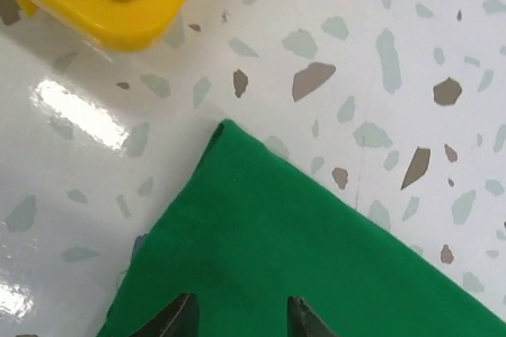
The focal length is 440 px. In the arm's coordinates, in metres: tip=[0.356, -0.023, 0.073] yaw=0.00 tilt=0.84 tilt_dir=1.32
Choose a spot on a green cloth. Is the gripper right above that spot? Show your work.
Green cloth: at (251, 236)
Going straight down, the gripper lands at: (210, 280)
Error right in the picture ≈ 0.019 m
Error up in the picture ≈ 0.021 m
Picture right, in the arm's axes = (cos(yaw), sin(yaw)) = (cos(0.00), sin(0.00)) = (1.000, 0.000)
Picture up, in the arm's axes = (-sin(yaw), cos(yaw)) = (0.000, 1.000)
Move = error right · picture right + error up · picture up = 0.019 · (1.000, 0.000) + 0.021 · (0.000, 1.000) = (0.019, 0.021) m
New position = tip + move = (0.356, -0.023) + (0.019, 0.021) = (0.375, -0.002) m
Distance to move = √(0.019² + 0.021²) = 0.028 m
Lined up (within 0.02 m)? 0.028 ≥ 0.02, so no
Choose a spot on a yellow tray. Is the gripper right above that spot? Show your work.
Yellow tray: at (139, 16)
Going straight down, the gripper lands at: (210, 280)
Error right in the picture ≈ -0.033 m
Error up in the picture ≈ 0.091 m
Picture right, in the arm's axes = (cos(yaw), sin(yaw)) = (cos(0.00), sin(0.00)) = (1.000, 0.000)
Picture up, in the arm's axes = (-sin(yaw), cos(yaw)) = (0.000, 1.000)
Move = error right · picture right + error up · picture up = -0.033 · (1.000, 0.000) + 0.091 · (0.000, 1.000) = (-0.033, 0.091) m
New position = tip + move = (0.356, -0.023) + (-0.033, 0.091) = (0.323, 0.068) m
Distance to move = √((-0.033)² + 0.091²) = 0.097 m
Lined up (within 0.02 m)? 0.097 ≥ 0.02, so no
